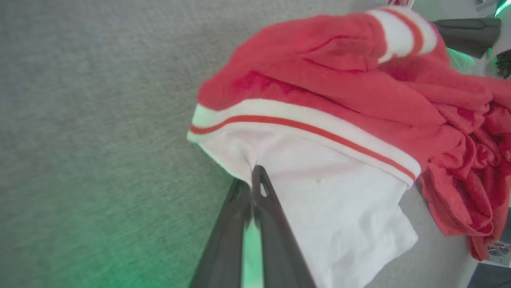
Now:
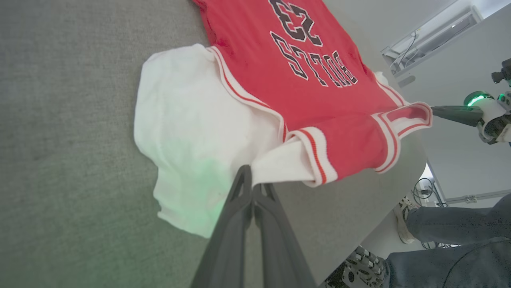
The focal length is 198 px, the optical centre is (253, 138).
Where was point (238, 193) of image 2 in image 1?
on the gripper
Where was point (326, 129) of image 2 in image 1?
moved
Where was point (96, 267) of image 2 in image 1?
out of view
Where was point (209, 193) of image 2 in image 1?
out of view
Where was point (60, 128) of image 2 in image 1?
out of view
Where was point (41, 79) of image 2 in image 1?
out of view
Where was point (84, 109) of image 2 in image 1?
out of view
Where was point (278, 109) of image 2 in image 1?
out of view
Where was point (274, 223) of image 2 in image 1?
on the gripper
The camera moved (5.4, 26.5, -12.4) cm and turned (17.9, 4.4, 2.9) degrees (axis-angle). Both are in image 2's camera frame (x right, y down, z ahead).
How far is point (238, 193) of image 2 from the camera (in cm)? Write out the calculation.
Same point in image 1: it moves with the camera, so can't triangulate
Estimated depth ≈ 8.1 cm
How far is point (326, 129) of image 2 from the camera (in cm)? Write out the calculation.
Same point in image 1: it moved, so can't triangulate
Estimated depth ≈ 13.2 cm
